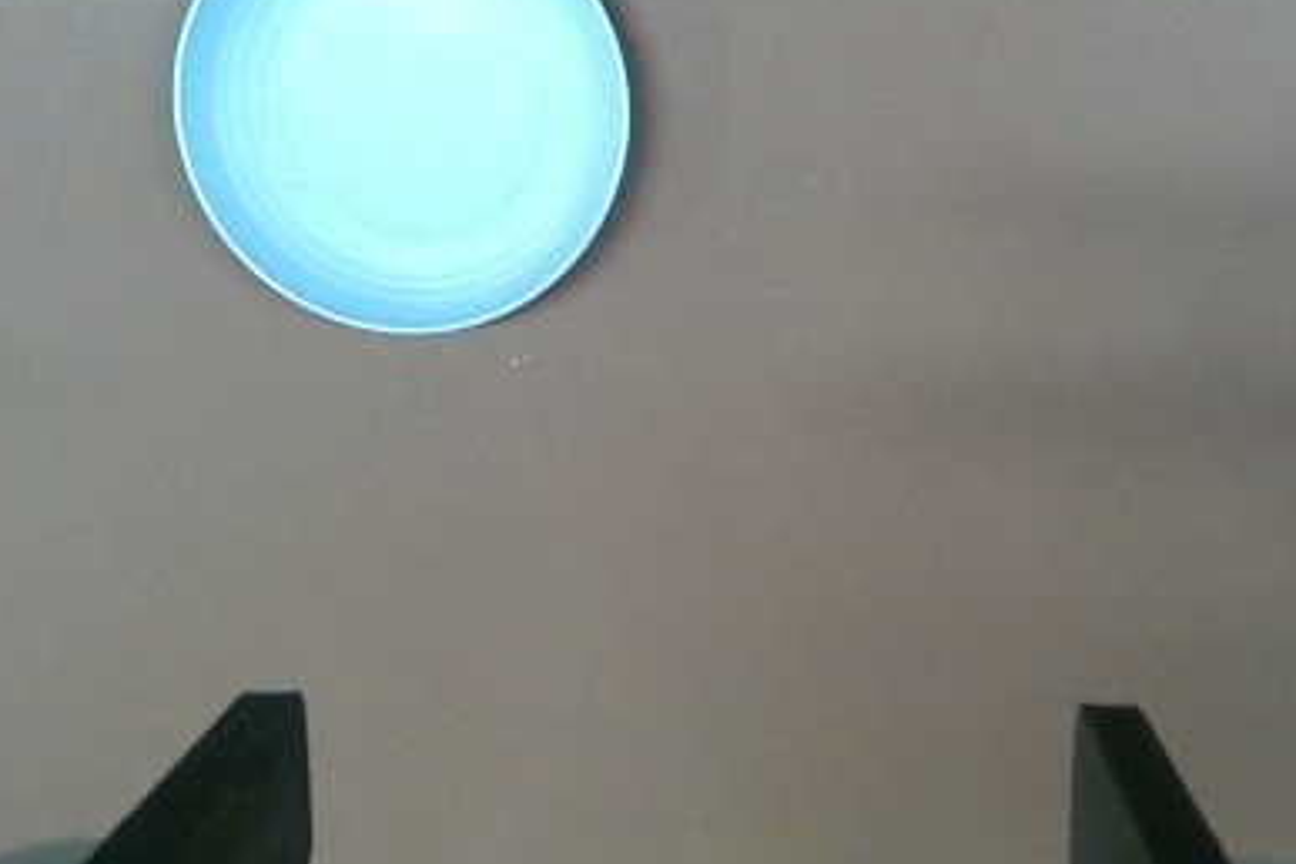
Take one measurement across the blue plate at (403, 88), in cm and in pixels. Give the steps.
Actual size ≈ 19.8 cm
Opposite edges: (175, 105), (627, 105)
Size in the image = 627 - 175 = 452 px
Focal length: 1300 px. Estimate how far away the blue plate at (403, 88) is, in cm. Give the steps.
Depth = focal length · actual size / size in the image = 1300 · 19.8 / 452 = 56.9 cm
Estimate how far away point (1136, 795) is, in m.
0.13
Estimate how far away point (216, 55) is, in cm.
56.7
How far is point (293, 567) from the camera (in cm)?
63.3
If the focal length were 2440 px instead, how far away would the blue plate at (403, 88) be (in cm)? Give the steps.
Depth = focal length · actual size / size in the image = 2440 · 19.8 / 452 = 106.9 cm
